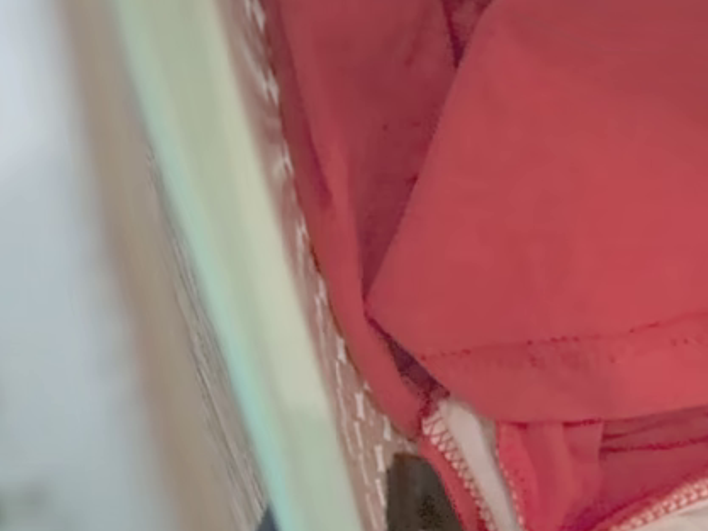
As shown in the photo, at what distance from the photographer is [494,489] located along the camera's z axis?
155 millimetres

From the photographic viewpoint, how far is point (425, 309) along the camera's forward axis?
0.493ft

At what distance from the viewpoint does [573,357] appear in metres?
0.148

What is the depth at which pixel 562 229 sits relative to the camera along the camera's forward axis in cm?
14.3

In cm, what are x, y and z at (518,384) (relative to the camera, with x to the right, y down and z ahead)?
(3.0, 2.2, 15.2)

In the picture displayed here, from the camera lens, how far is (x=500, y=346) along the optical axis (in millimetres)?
151

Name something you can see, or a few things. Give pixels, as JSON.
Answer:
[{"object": "wall", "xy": [257, 348]}]

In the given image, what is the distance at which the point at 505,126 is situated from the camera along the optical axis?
0.140 m

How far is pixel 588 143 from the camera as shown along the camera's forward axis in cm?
13.8

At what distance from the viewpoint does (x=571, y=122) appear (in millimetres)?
137
